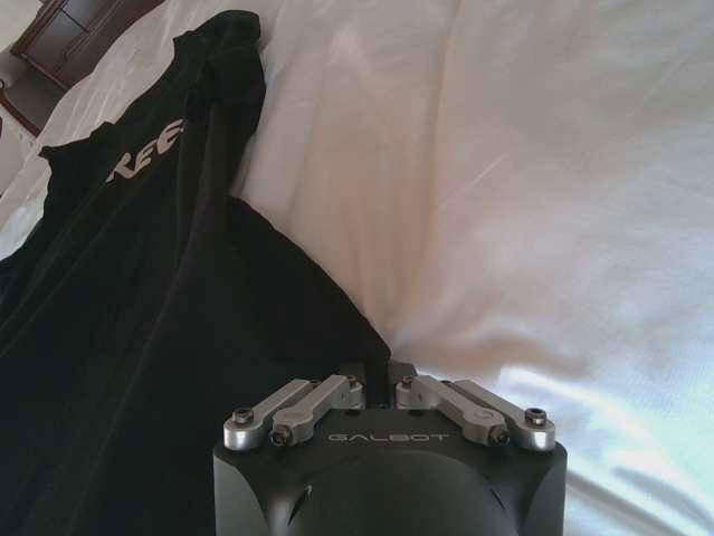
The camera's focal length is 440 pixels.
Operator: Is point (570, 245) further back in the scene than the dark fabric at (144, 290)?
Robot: No
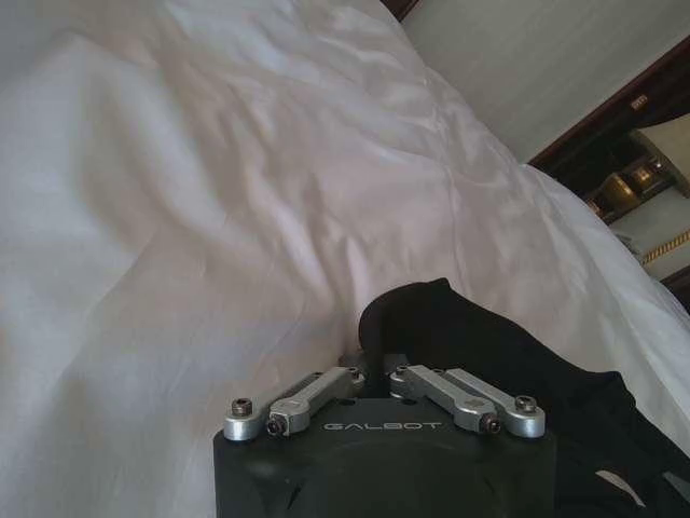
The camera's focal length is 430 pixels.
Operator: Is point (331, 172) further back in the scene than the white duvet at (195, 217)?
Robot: Yes
